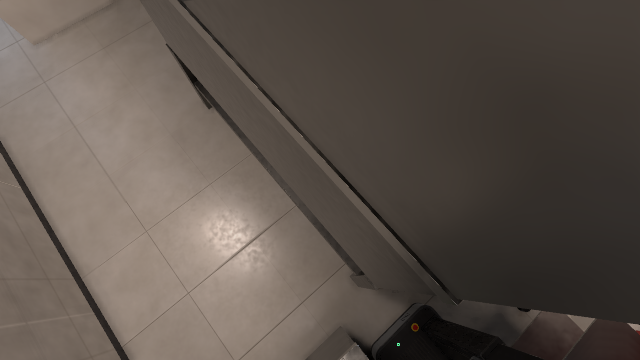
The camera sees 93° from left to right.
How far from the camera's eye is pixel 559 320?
6.358ft

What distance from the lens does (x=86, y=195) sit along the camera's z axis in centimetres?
247.0

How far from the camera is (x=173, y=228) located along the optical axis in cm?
239.7

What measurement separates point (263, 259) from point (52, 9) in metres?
3.027

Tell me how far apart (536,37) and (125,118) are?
3.144 meters

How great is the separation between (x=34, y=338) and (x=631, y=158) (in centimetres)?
238.7

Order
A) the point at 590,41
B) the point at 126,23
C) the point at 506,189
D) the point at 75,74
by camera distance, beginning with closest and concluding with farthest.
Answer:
1. the point at 590,41
2. the point at 506,189
3. the point at 75,74
4. the point at 126,23

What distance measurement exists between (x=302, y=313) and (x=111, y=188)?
1845mm

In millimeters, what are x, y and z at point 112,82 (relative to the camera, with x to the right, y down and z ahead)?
(-1918, -901, 2805)

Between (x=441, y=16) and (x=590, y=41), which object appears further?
(x=441, y=16)

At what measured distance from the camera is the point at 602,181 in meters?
0.235

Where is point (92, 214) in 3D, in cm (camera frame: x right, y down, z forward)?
(-181.6, 27.5, 242.2)

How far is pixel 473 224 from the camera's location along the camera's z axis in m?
0.425

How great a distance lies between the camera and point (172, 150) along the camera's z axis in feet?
8.538

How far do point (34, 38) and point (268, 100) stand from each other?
3.461m

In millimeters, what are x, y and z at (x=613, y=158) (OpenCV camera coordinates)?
(210, -15, 217)

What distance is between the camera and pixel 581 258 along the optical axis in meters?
0.304

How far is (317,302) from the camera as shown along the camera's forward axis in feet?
7.356

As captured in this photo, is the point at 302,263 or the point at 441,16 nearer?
the point at 441,16

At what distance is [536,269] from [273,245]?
212.6cm

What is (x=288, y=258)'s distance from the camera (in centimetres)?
233.7

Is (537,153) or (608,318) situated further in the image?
(608,318)

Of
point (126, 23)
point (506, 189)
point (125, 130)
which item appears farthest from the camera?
point (126, 23)
